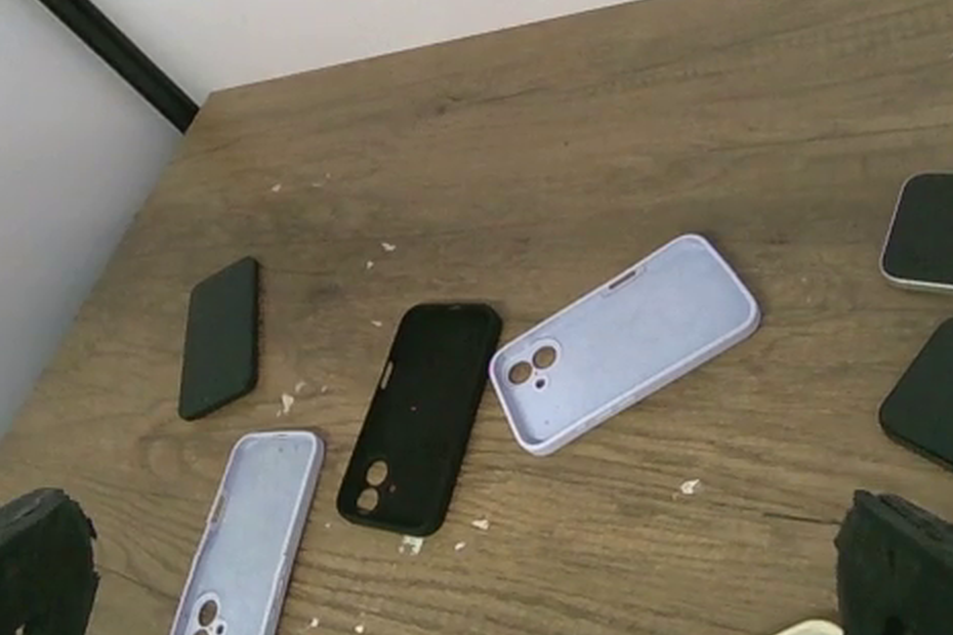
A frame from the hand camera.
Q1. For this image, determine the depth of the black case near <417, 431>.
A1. 50.1 centimeters

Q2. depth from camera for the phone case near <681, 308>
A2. 45.4 centimeters

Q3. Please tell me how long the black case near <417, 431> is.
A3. 15.1 centimeters

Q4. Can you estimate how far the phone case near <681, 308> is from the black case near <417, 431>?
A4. 17.8 centimeters

